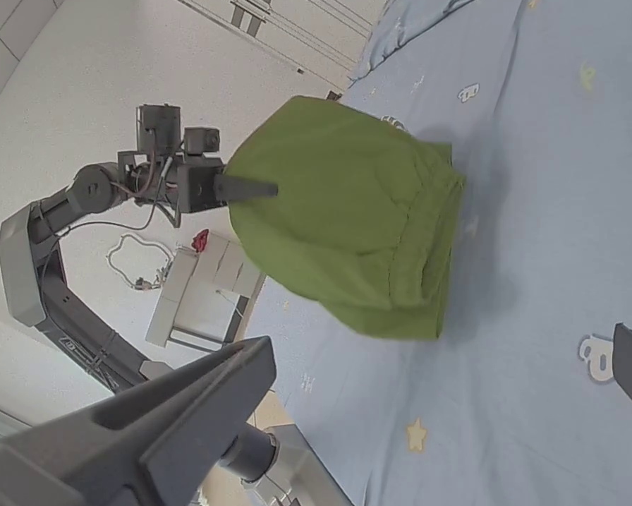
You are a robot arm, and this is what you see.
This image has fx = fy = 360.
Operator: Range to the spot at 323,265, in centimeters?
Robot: approx. 36 cm
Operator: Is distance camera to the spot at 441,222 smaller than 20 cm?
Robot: no
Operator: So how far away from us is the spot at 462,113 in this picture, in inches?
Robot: approx. 20 in
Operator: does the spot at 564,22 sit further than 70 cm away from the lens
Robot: no
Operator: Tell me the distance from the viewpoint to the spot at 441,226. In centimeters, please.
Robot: approx. 37 cm
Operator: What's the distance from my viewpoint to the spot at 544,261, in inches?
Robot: approx. 11 in
